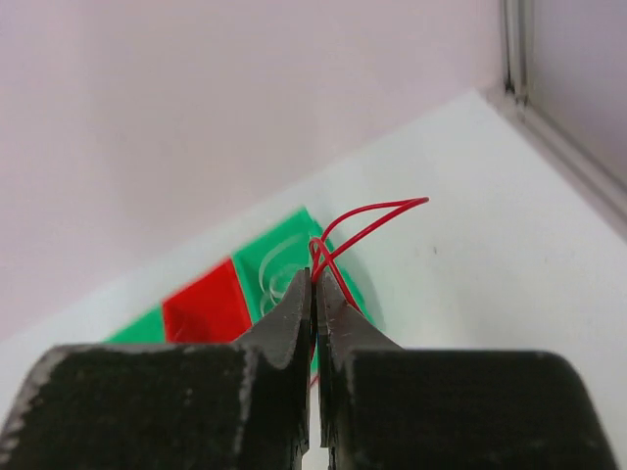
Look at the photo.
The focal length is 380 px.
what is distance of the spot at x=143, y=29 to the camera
~0.431 m
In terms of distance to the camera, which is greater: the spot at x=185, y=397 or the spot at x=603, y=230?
The spot at x=603, y=230
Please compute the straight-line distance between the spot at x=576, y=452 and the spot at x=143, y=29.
~0.516 m
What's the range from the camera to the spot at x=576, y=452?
~0.028 m
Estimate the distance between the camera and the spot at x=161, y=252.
~0.710 m
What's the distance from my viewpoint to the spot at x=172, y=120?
~0.521 m
